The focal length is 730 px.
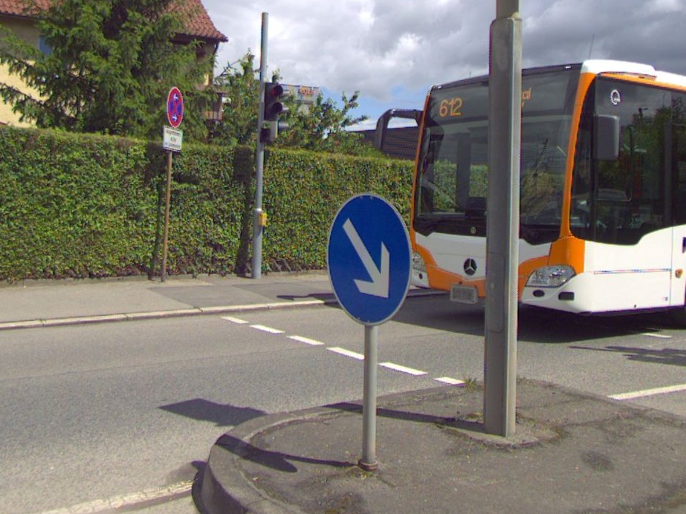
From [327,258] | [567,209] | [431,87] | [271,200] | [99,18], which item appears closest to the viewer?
[327,258]

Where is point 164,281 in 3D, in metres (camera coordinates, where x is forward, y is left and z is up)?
(10.59, 2.64, -0.36)

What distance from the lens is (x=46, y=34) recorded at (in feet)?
47.9

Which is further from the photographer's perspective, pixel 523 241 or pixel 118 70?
pixel 118 70

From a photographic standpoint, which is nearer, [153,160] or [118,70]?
[153,160]

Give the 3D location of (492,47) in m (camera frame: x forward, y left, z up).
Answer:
(4.08, -0.81, 1.11)

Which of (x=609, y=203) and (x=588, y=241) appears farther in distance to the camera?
(x=609, y=203)

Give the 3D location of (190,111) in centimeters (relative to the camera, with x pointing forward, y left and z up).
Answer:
(1448, 311, 284)

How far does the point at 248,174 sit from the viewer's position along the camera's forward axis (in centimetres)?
1212

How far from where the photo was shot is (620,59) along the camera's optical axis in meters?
8.54

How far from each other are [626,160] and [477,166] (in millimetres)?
5748

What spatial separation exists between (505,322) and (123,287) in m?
4.97

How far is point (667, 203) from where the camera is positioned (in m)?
9.17

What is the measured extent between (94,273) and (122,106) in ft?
12.2

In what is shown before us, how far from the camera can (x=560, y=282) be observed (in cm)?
833

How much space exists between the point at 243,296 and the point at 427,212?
2679mm

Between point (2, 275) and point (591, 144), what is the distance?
24.9ft

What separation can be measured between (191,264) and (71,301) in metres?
3.10

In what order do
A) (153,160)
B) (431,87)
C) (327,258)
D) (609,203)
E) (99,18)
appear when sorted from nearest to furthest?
(327,258)
(609,203)
(431,87)
(153,160)
(99,18)

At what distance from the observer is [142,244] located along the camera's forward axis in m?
10.9

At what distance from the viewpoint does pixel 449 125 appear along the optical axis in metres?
9.87

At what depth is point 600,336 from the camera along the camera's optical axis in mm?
8665

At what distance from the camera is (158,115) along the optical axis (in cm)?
1289
